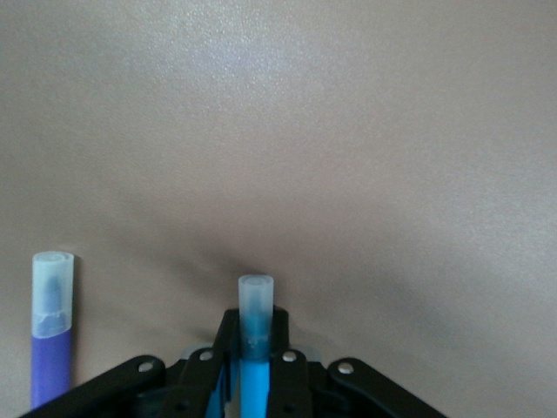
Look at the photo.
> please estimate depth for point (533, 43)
13.6 centimetres
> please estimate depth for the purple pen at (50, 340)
15.0 centimetres
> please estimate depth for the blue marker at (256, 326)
14.3 centimetres
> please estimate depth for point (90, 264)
15.5 centimetres
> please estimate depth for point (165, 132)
14.5 centimetres
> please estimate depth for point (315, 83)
14.0 centimetres
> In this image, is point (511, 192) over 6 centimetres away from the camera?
yep
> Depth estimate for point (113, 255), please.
15.4 centimetres
